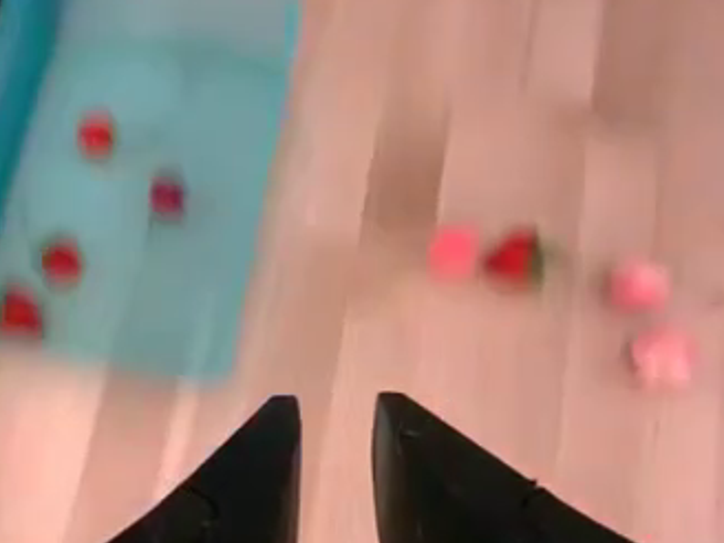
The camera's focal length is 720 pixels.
Prompt: From the camera's view, does putting your hand on the left side of the small red leafy strawberry seen at (515, 261) and pushing move the small red leafy strawberry seen at (515, 261) toward the red cherry seen at (98, 126)?
Response: no

Prompt: Which side of the frame, left or right, would you cut away to lose the red cherry seen at (98, 126) while keeping the small red leafy strawberry seen at (515, 261)?
Response: left

